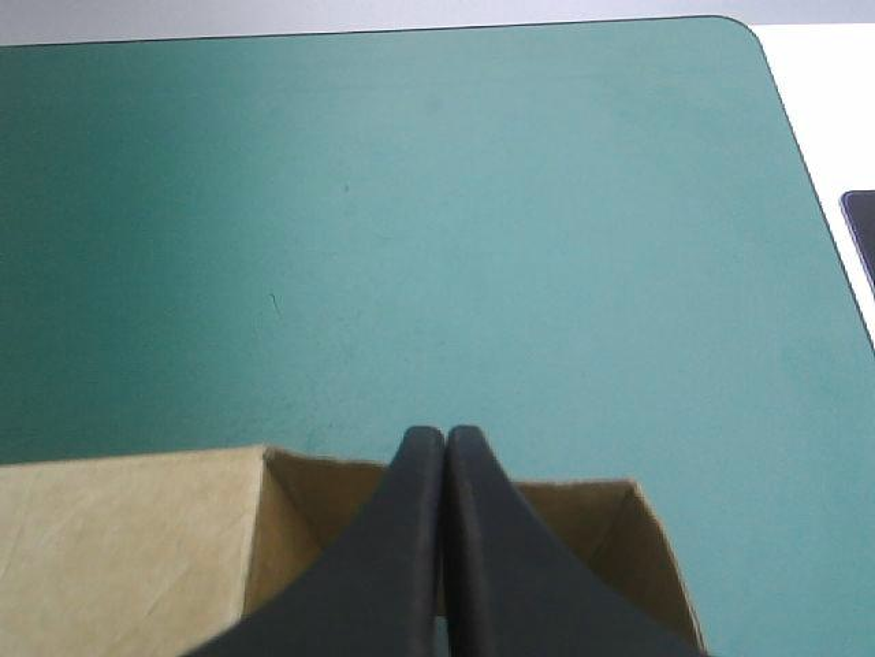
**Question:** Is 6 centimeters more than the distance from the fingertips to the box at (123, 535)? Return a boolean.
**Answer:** False

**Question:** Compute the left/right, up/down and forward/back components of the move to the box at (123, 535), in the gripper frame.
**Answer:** Left by 8.3 centimeters / down by 4.8 centimeters / forward by 4.1 centimeters

